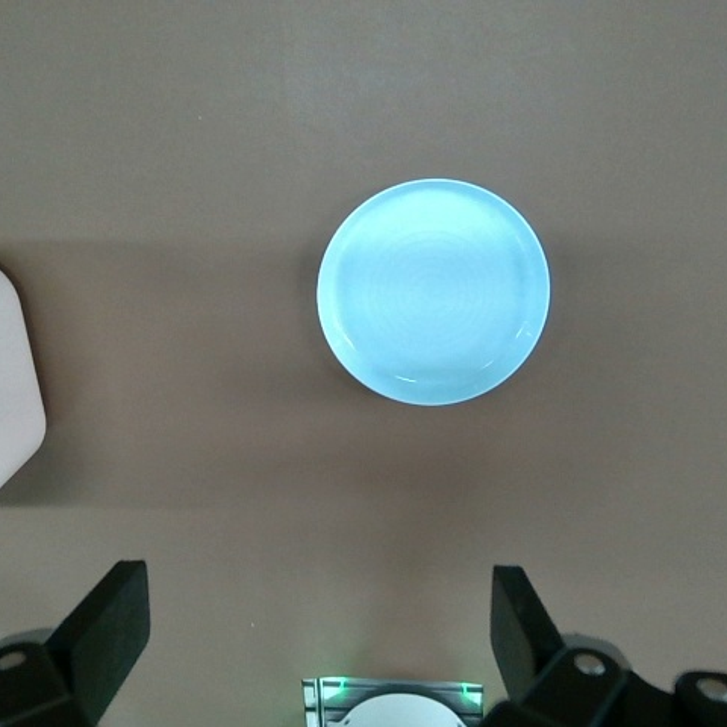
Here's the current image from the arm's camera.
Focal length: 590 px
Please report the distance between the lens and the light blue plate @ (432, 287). about 47.7 centimeters
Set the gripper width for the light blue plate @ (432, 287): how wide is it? about 18.3 centimeters
